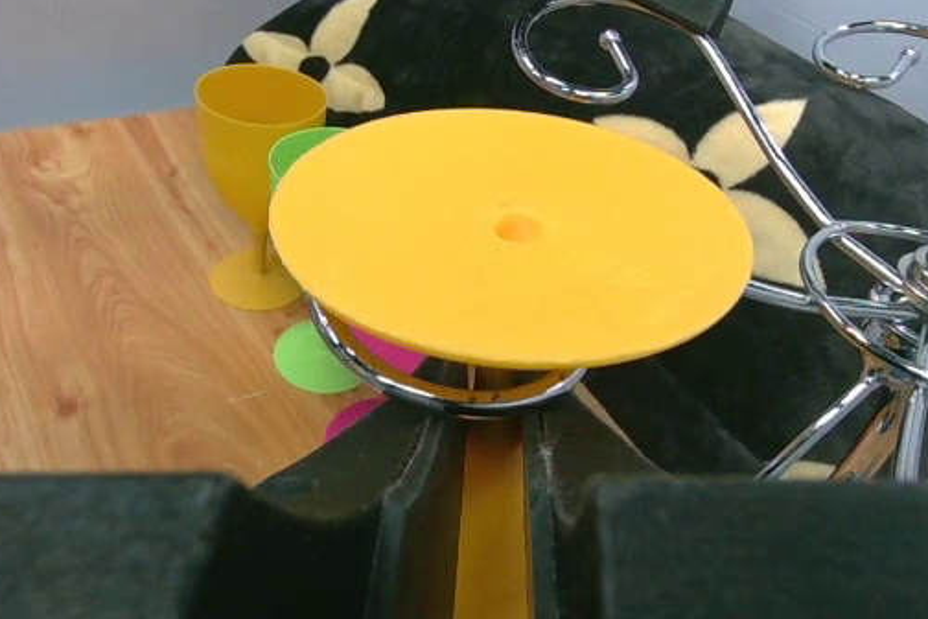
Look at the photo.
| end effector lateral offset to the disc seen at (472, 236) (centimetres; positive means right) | -0.2 |
